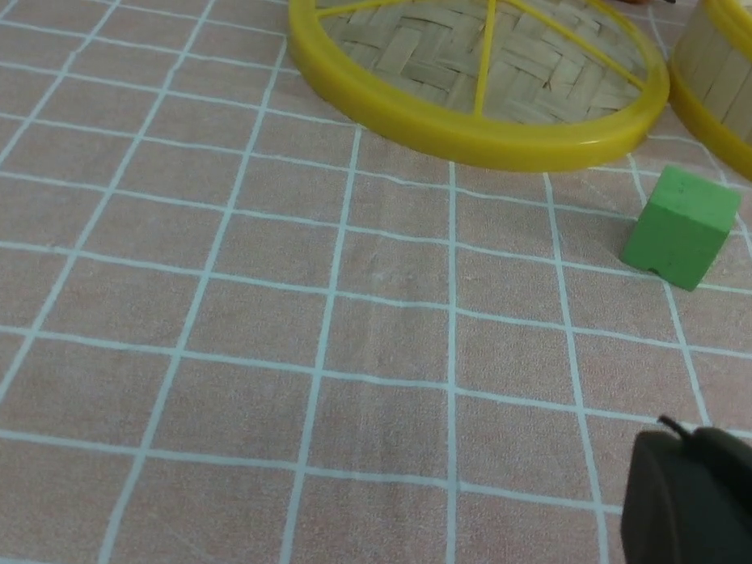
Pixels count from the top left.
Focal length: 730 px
From the camera's point of view, is the pink checked tablecloth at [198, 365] or the small green cube farther away? Answer: small green cube
How far should the jaws open to grab the small green cube? Answer in millimeters. Digits only. Answer: 35
